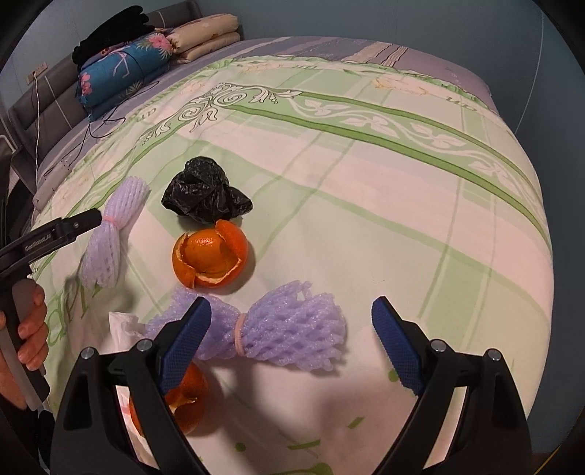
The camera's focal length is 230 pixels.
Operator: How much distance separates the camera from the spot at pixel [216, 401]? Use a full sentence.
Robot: Along the camera's viewing axis, the spot at pixel [216, 401] is 11.7 centimeters out.
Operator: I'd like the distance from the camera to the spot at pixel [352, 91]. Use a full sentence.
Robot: From the viewpoint of this photo, the spot at pixel [352, 91] is 30.7 centimeters away.
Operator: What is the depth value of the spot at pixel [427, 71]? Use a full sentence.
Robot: Relative to the camera, the spot at pixel [427, 71] sits at a depth of 50.6 centimeters.
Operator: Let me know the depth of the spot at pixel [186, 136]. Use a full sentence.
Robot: Looking through the camera, the spot at pixel [186, 136] is about 31.0 centimeters away.
